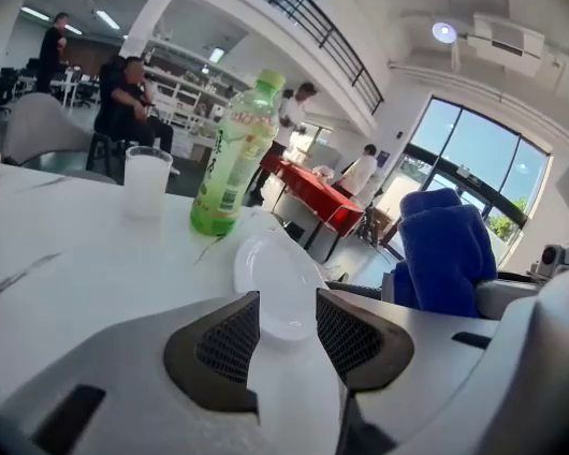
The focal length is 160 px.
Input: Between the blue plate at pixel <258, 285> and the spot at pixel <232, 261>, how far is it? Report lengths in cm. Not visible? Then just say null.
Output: null
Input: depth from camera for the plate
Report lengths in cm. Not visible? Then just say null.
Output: 21.5 centimeters
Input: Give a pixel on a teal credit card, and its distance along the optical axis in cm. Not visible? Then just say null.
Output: null
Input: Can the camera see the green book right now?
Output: No
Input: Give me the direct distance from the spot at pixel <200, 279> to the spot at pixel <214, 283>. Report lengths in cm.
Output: 1.6 centimeters
